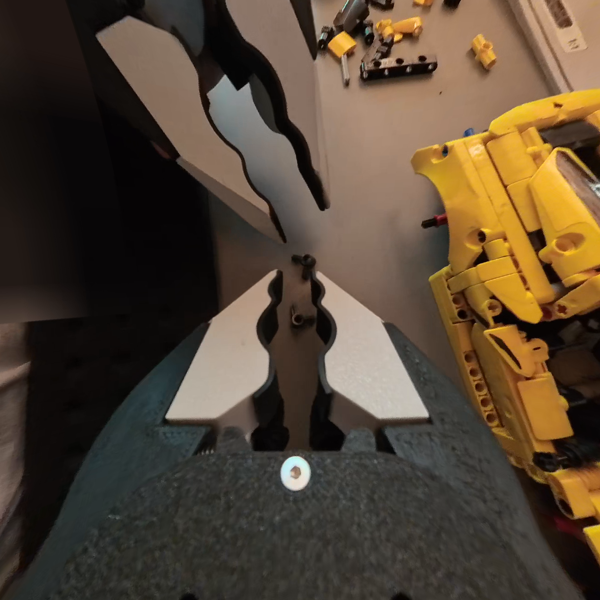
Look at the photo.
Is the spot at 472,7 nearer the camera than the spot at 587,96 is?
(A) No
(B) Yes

(A)

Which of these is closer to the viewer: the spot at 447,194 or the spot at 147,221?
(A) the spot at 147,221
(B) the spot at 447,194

(B)

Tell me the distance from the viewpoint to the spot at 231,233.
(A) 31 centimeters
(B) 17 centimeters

(B)

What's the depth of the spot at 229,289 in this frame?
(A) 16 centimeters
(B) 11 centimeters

(A)

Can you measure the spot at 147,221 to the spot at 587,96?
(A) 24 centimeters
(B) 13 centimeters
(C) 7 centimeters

(A)

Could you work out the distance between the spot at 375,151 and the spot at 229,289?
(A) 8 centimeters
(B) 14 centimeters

(B)

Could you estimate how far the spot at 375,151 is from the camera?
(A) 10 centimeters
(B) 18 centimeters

(B)

